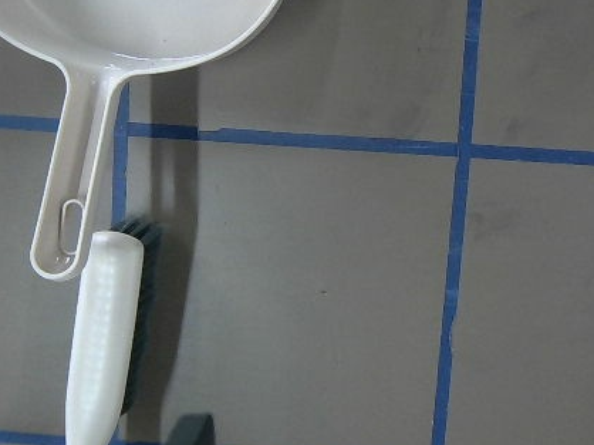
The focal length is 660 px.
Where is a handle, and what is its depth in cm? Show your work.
Position in the image: (58, 252)
Opposite edges: (54, 278), (94, 73)
Size in the image = √((94 - 54)² + (278 - 73)²) = 209 px
Physical size ≈ 13.0 cm
Depth = focal length · physical size / size in the image = 660 · 13.0 / 209 = 41.1 cm
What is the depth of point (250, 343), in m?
0.483
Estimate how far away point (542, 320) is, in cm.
47.6
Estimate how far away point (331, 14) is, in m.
0.456
